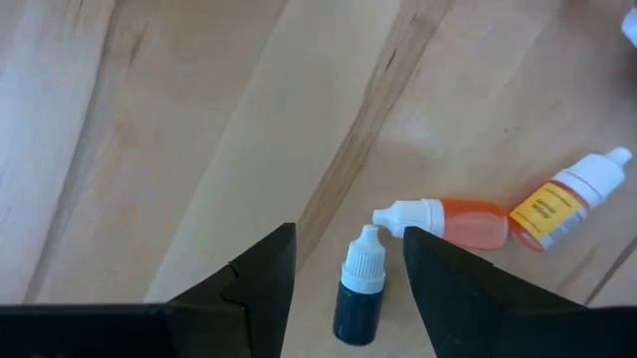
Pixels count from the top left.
Lining up the fingers on the white cap located at (x=364, y=263) means moving them 6 mm right and 16 mm down.
Lining up the fingers on the orange dropper bottle located at (x=453, y=221) means moving them 38 mm right and 2 mm up.
The image puts the white cap located at (x=364, y=263) at a depth of 123 mm.
The orange dropper bottle located at (x=453, y=221) sits 117 mm from the camera.
